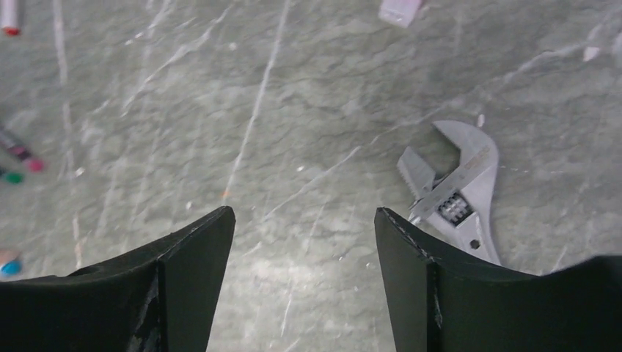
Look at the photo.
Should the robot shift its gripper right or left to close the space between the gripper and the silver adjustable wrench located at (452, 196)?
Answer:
Right.
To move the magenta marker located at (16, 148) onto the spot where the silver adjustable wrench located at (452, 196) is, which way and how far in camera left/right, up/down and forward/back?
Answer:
Right 35.9 cm, down 3.8 cm and back 7.9 cm.
